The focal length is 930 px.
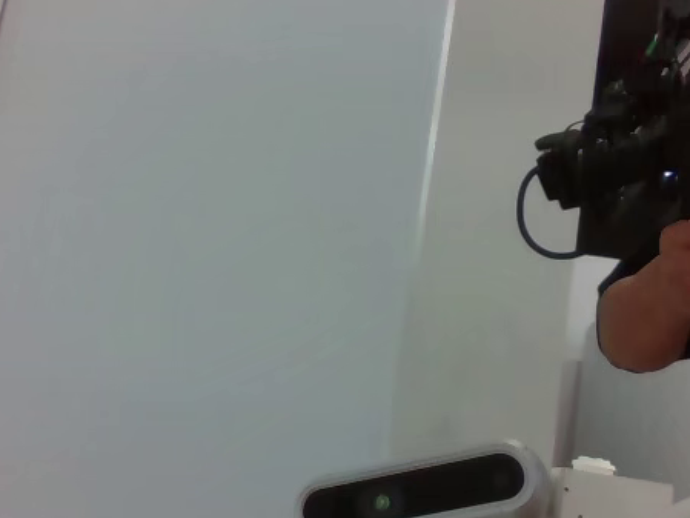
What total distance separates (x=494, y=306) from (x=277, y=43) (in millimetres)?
1052

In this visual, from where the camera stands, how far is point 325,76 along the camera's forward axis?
2.714 feet

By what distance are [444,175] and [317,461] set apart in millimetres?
1175

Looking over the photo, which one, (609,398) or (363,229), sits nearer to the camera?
(363,229)

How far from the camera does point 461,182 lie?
184.1cm

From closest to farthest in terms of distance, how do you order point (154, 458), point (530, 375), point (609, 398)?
point (154, 458) < point (530, 375) < point (609, 398)

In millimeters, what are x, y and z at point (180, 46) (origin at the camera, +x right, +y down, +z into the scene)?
(-147, -190, 839)

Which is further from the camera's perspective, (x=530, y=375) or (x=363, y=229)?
(x=530, y=375)

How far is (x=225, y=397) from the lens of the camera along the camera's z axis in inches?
29.53

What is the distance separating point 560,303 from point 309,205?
3.582 ft

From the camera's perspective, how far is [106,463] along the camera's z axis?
73.8 cm

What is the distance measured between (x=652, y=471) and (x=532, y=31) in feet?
3.092

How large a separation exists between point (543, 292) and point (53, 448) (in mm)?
1219

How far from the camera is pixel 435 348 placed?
1.774 m

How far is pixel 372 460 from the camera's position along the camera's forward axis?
73.5 cm

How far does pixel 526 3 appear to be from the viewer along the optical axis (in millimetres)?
1908

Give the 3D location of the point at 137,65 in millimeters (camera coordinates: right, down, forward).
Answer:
(-185, -173, 836)

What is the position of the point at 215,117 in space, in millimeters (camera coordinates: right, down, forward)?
(-113, -124, 819)

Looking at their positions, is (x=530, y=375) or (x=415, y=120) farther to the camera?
(x=530, y=375)

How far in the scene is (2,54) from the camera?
33.20 inches

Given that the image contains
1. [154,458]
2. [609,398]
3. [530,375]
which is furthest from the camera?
[609,398]

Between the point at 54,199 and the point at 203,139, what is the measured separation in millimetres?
140

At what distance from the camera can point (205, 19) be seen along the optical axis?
2.774 ft
